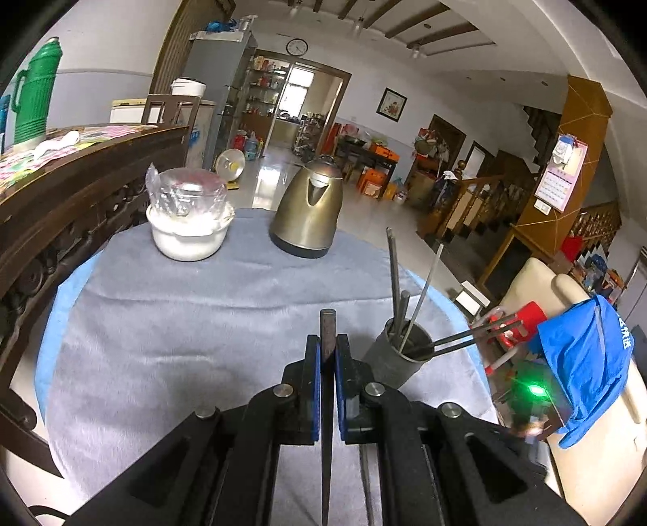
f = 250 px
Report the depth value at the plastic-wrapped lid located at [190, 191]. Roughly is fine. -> 0.36 metres
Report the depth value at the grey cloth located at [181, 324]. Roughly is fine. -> 0.32 metres
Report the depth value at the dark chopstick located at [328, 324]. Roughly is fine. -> 0.12 metres
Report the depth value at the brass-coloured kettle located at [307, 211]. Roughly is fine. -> 0.52 metres
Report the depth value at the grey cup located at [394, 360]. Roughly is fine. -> 0.29 metres
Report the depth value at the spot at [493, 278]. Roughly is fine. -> 2.00 metres
